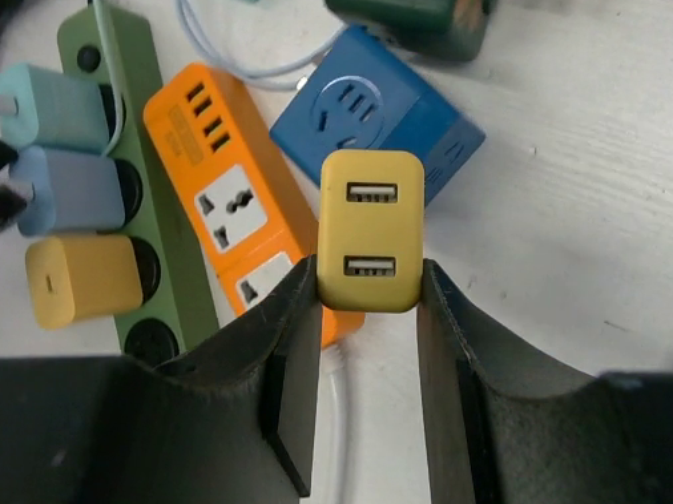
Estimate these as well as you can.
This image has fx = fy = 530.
Of the yellow USB-C charger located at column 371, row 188 and the orange power strip, is the yellow USB-C charger the one that isn't nearer the camera?
No.

Picture this frame reflected across its horizontal center line. On which side of the orange power strip, left or right, does the yellow USB-C charger land?
Right.

After rotating this photo by 360 degrees, is the orange power strip to the left or right of the yellow USB-C charger?
Left.

Advising a photographer using on-camera flash on two matching objects: which risks being underexposed, the orange power strip or the yellow USB-C charger?
The orange power strip.

